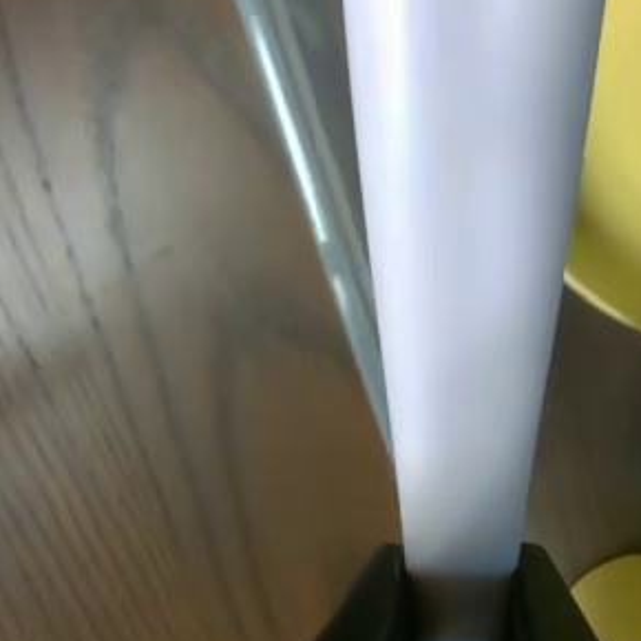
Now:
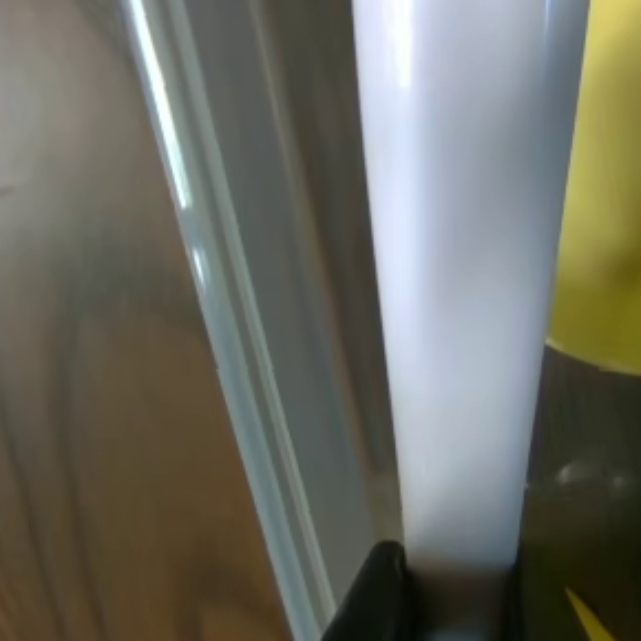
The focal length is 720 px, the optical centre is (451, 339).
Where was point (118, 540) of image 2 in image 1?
[278, 544]
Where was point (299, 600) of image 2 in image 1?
hidden
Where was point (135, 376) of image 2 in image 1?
[282, 398]
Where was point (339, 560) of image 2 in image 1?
hidden
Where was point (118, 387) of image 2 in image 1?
[268, 409]
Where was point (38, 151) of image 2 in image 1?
[190, 213]
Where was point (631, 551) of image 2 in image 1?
out of view
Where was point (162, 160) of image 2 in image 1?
[290, 208]
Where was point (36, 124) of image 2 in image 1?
[187, 191]
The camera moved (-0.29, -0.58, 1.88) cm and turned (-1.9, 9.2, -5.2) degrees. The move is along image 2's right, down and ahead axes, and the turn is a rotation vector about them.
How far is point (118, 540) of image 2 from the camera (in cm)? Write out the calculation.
Same point in image 1: (278, 544)
Lens distortion: small
With the camera's turn undone = (278, 544) rotated by (1.9, -9.2, 5.2) degrees = (134, 506)
Parallax in y = 506 - 540 = -34 px
Pixels from centre = 506 - 339 = 167 px
Depth = (focal length * move down - pixels from centre * move ahead) / parallax = (720 * (-0.58) - 167 * 1.88) / (-34) = (-417.6 - 313.96) / (-34) = -731.56 / (-34) = 21.5 cm
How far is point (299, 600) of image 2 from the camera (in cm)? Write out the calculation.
Same point in image 1: hidden, so can't triangulate
Estimated depth ~ 23.2 cm
